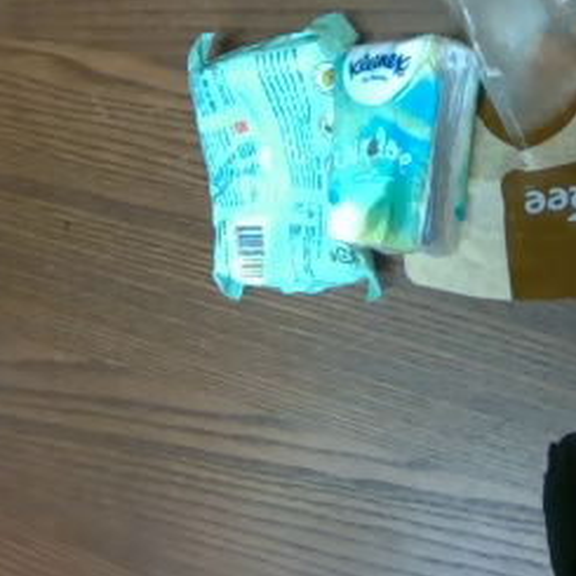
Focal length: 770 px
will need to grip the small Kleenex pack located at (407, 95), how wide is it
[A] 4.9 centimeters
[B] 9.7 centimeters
[A]
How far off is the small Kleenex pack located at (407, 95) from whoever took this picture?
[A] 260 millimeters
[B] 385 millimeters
[A]
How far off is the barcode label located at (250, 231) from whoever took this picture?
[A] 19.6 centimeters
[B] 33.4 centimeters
[B]
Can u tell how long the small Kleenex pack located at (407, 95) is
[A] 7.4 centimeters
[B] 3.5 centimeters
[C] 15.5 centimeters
[A]
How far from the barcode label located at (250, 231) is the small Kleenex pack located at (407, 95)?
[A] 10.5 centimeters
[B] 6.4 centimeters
[A]
